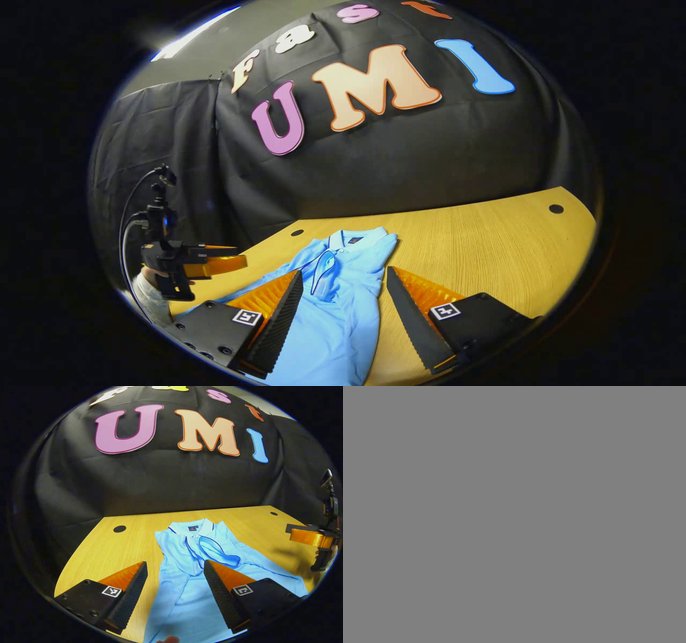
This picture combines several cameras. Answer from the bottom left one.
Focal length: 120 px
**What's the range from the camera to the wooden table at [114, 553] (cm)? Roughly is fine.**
~28 cm.

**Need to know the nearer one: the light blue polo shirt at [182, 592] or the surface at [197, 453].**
The light blue polo shirt at [182, 592].

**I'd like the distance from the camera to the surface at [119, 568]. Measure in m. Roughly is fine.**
~0.23 m.

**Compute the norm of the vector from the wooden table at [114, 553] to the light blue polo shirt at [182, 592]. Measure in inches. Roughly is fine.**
~9 in.

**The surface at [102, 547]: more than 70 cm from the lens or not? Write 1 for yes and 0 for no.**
0

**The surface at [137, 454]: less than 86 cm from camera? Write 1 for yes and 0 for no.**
1

